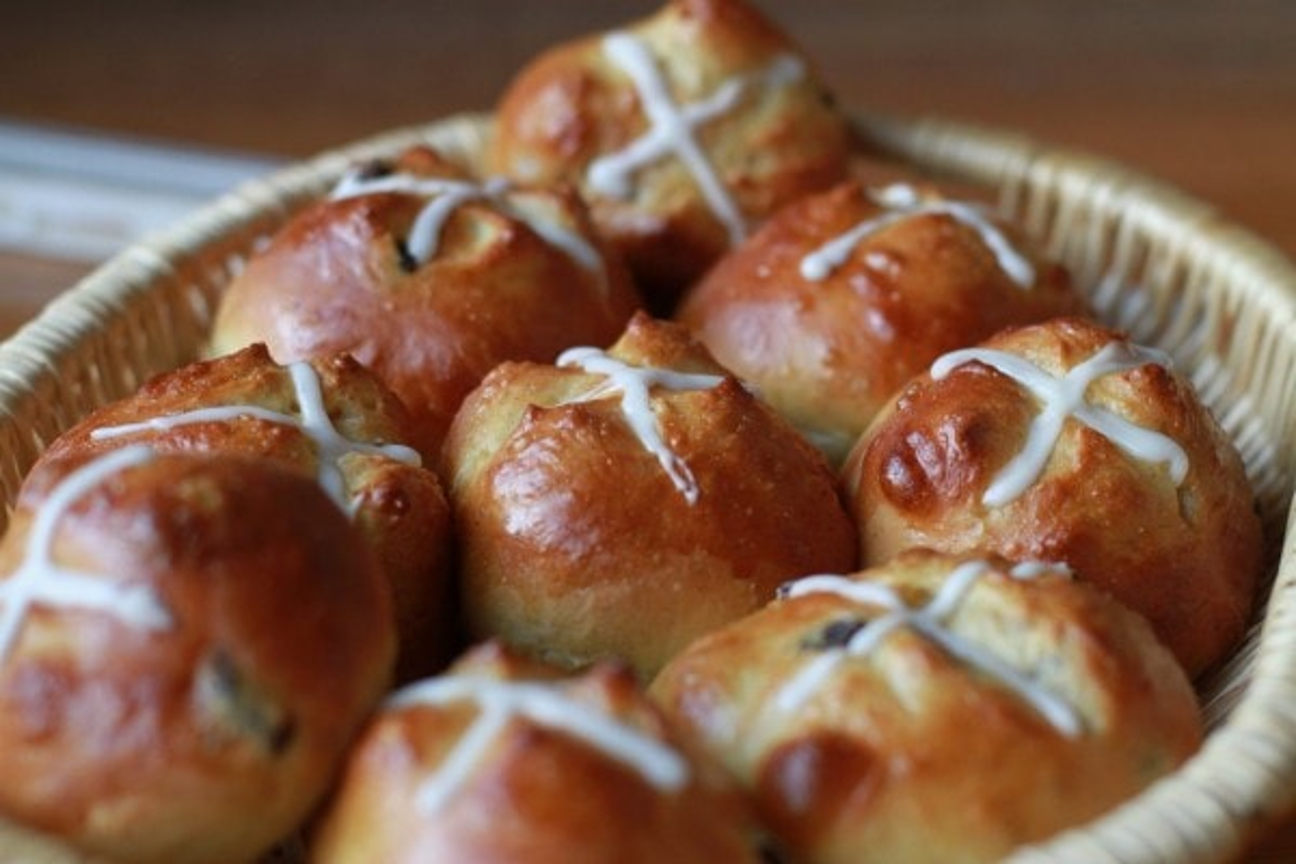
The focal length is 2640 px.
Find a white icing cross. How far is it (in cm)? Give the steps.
Pixel: (303, 422)
Edges: (96, 430), (415, 452)
Apparent size = sqrt((415 - 96)**2 + (452 - 430)**2) = 320 px
Actual size ~ 5.0 cm
Depth = focal length * actual size / apparent size = 2640 * 5.0 / 320 = 41.2 cm
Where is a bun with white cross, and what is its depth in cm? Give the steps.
Pixel: (430, 281)
Edges: (223, 294), (625, 273)
Apparent size = sqrt((625 - 223)**2 + (294 - 273)**2) = 403 px
Actual size ~ 7.1 cm
Depth = focal length * actual size / apparent size = 2640 * 7.1 / 403 = 46.5 cm
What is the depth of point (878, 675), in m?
0.368
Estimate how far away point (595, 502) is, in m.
0.404
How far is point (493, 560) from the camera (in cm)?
40.8
